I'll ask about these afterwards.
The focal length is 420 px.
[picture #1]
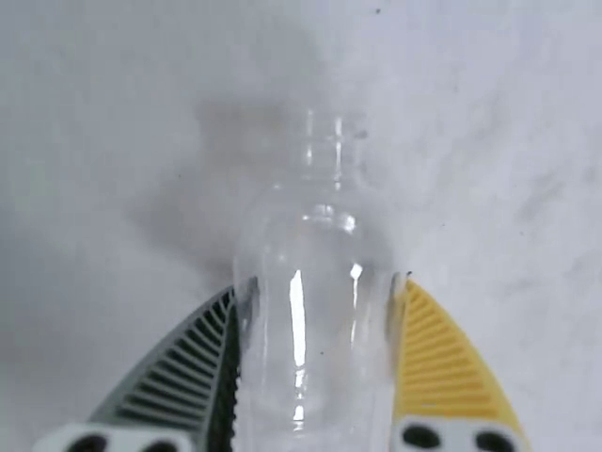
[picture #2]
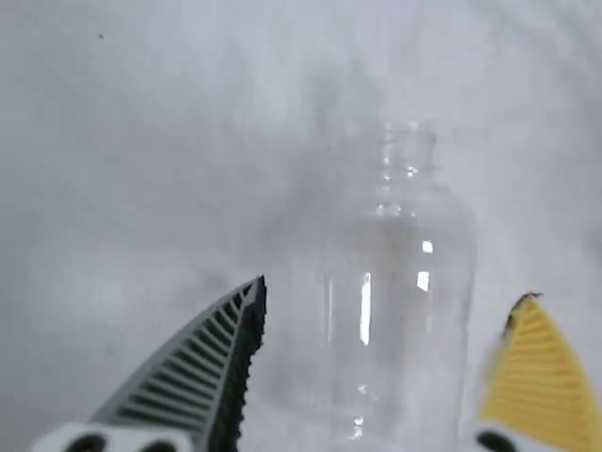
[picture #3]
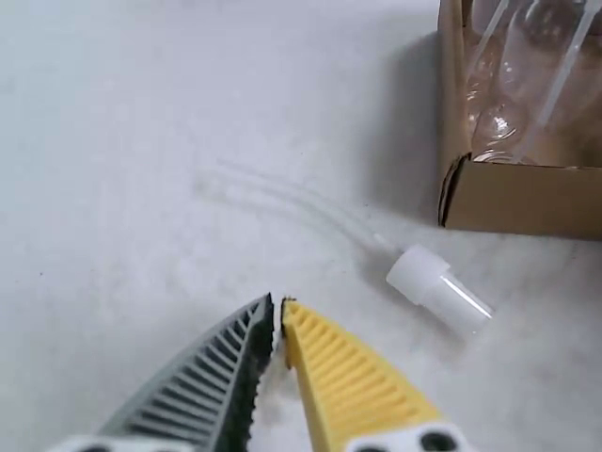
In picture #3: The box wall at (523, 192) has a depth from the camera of 16.7 cm.
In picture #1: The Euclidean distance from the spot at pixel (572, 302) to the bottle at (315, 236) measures 8.4 cm.
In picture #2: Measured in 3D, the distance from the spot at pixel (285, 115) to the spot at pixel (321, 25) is 2.7 cm.
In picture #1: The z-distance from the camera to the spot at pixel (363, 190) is 12.0 cm.
